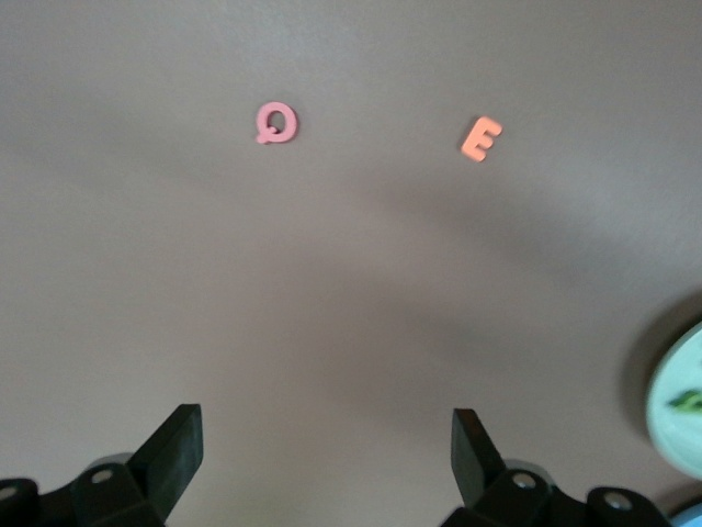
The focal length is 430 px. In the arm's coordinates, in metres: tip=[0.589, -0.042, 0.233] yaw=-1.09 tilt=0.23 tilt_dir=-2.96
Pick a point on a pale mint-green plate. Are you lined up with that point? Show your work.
Pale mint-green plate: pixel (674, 405)
Where the gripper would land: (360, 258)
Offset right in the image ≈ 0.302 m
Offset up in the image ≈ -0.144 m
Image right, in the arm's axes = (cos(yaw), sin(yaw)) = (cos(-1.09), sin(-1.09)) = (0.462, -0.887)
Image up, in the arm's axes = (-sin(yaw), cos(yaw)) = (0.887, 0.462)
Move = offset right × image right + offset up × image up = 0.302 × (0.462, -0.887) + (-0.144) × (0.887, 0.462) = (0.012, -0.334) m
New position = tip + move = (0.589, -0.042) + (0.012, -0.334) = (0.601, -0.376) m
Distance to move = √(0.012² + (-0.334)²) = 0.334 m
Lined up (within 0.02 m)? 0.334 ≥ 0.02, so no
